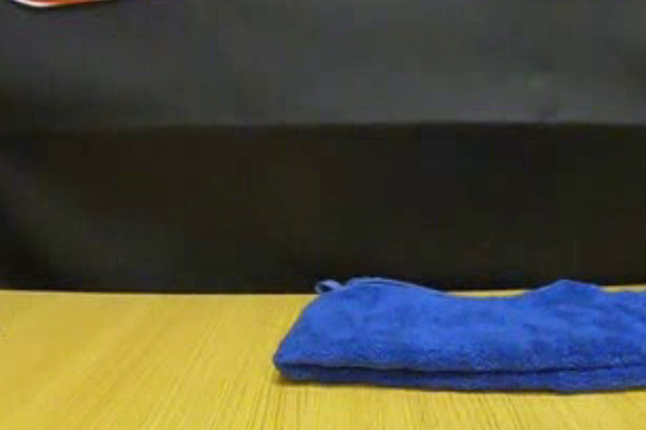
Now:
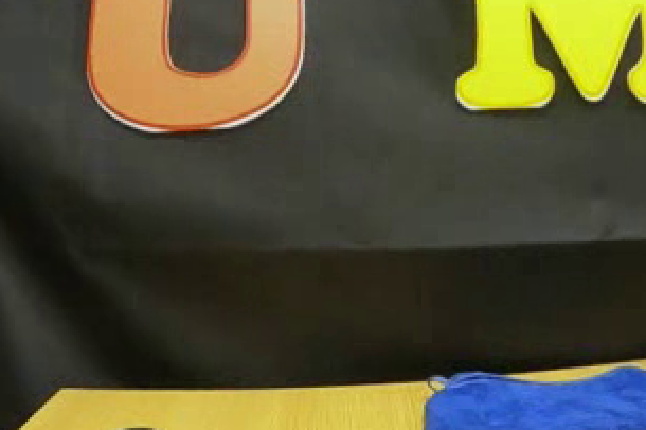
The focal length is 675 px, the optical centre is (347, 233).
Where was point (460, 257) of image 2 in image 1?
[364, 139]
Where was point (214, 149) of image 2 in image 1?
[102, 22]
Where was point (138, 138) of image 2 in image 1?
[25, 14]
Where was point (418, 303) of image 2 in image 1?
[315, 195]
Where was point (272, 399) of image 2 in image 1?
[143, 303]
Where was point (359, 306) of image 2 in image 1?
[246, 197]
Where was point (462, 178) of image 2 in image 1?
[374, 48]
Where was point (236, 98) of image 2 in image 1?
out of view
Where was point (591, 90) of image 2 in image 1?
out of view
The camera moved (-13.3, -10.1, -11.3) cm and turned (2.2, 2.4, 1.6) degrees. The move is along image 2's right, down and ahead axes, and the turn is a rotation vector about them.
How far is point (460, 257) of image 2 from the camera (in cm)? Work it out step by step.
Match in image 1: (364, 139)
Lens distortion: too large to triangulate
Depth by eye ≈ 70.9 cm
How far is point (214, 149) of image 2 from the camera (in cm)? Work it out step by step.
Match in image 1: (102, 22)
Lens distortion: too large to triangulate
Depth by eye ≈ 71.9 cm
